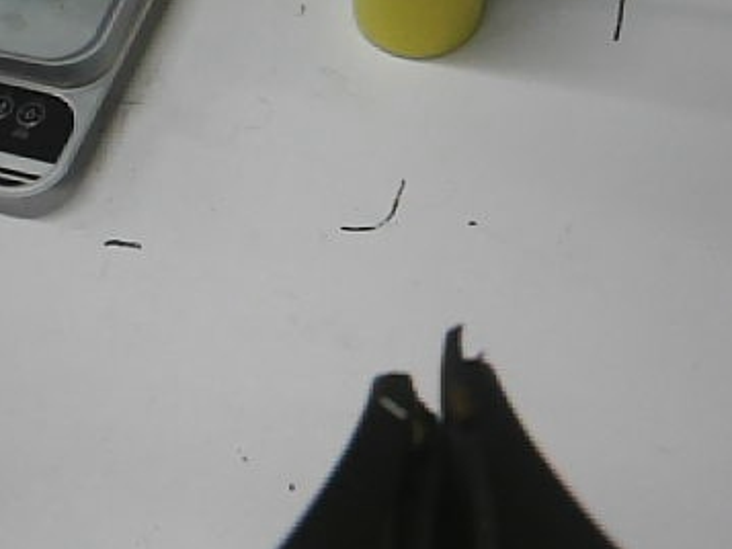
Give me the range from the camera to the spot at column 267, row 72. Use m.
0.475 metres
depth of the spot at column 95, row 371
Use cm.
40.9 centimetres
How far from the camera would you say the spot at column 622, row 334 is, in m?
0.413 metres
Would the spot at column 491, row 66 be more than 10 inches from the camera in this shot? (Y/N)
Y
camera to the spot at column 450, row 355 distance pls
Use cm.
39.8 centimetres
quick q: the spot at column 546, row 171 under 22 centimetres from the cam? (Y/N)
N
